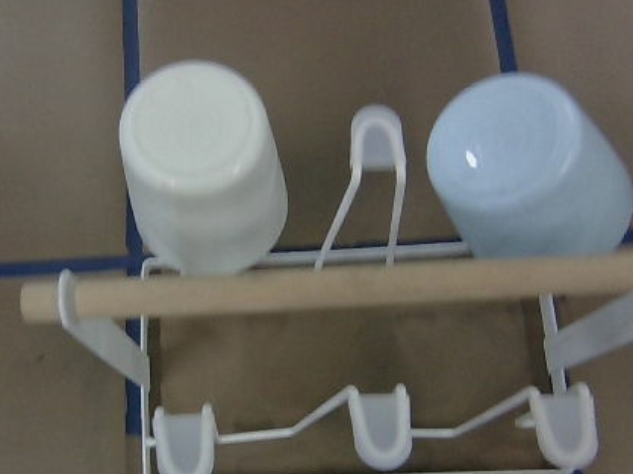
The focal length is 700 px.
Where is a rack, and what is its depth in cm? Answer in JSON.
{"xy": [379, 433], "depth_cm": 23.6}
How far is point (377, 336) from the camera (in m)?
0.405
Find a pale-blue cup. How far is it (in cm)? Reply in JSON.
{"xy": [530, 183], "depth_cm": 26.1}
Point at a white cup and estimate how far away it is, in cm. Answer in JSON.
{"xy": [202, 167], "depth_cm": 26.3}
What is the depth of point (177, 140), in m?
0.266
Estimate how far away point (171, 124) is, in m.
0.268
